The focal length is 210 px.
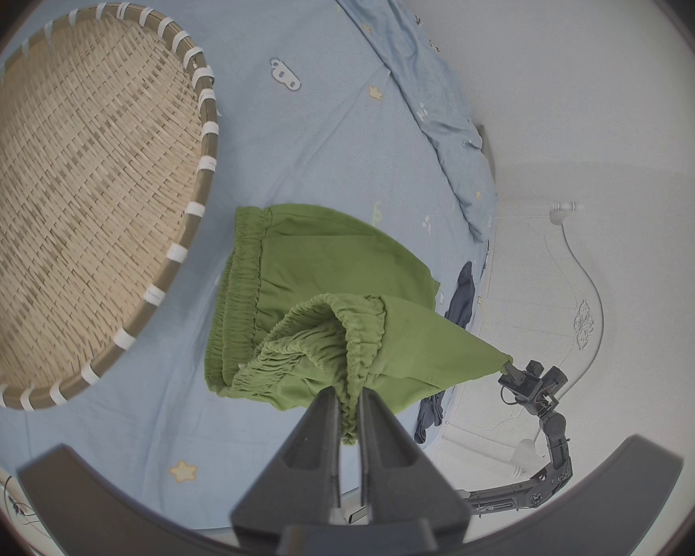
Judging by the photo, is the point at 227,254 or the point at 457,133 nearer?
the point at 227,254

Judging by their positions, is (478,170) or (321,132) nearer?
(321,132)

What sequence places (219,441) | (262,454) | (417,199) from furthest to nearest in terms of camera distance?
(417,199) → (262,454) → (219,441)

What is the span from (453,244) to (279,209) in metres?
0.589

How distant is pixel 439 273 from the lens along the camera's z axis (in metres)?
0.545

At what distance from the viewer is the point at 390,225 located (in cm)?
36.2

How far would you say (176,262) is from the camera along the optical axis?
0.297ft

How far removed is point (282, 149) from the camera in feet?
0.672

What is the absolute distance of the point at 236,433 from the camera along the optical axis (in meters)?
0.189

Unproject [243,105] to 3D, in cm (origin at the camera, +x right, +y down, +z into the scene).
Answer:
(-10.9, -18.1, 16.4)

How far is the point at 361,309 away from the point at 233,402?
0.662ft

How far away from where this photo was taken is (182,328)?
15.1 cm

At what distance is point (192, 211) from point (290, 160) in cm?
15.6

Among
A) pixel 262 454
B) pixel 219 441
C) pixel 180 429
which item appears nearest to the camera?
pixel 180 429

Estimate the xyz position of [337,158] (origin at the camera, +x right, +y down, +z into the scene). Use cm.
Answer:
(-1.4, -16.6, 26.2)

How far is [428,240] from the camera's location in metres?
0.478

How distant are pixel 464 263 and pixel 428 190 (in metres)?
0.401

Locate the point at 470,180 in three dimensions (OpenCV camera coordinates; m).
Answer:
(0.407, -0.326, 0.587)

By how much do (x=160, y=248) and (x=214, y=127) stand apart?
9.1cm

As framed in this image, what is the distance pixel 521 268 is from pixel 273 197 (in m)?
1.224

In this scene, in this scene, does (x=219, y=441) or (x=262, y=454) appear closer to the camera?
(x=219, y=441)

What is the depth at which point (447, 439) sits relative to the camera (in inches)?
30.34

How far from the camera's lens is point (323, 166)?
0.813 ft
